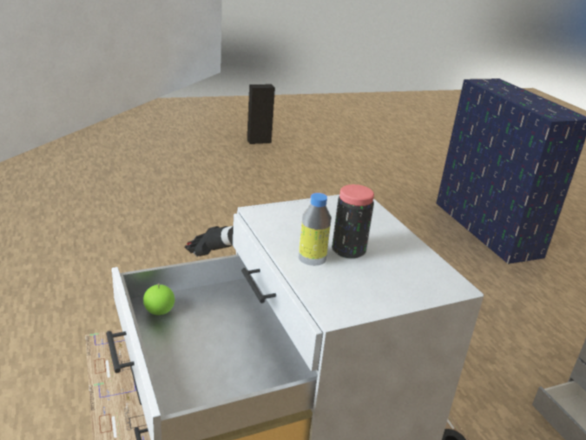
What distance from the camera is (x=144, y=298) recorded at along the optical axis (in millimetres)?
1175

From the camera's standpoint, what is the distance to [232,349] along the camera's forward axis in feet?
3.686

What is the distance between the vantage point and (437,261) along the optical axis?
113.1 centimetres

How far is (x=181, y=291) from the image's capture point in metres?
1.271

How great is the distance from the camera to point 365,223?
1075 millimetres

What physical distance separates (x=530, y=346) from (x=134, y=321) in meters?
2.121

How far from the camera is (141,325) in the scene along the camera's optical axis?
116.2 centimetres

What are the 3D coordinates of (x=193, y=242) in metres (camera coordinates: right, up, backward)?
(-0.309, -0.069, -1.777)

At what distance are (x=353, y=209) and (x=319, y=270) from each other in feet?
0.428

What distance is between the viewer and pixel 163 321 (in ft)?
3.869

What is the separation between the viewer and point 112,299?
268.8 centimetres

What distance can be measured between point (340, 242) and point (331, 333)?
22.6cm

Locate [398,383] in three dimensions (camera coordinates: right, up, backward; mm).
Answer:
(194, -302, -1061)

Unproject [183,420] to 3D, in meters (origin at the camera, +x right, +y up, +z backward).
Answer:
(-0.171, -0.313, -0.898)

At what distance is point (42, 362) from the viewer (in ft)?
7.560

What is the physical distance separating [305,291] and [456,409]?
1532mm
